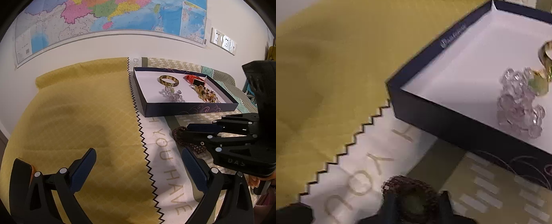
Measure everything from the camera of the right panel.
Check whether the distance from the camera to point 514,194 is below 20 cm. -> Yes
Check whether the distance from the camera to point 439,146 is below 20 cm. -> Yes
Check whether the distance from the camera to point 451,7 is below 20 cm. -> No
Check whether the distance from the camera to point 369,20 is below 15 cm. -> No
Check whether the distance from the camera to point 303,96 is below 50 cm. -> Yes
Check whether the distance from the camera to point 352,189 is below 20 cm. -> Yes
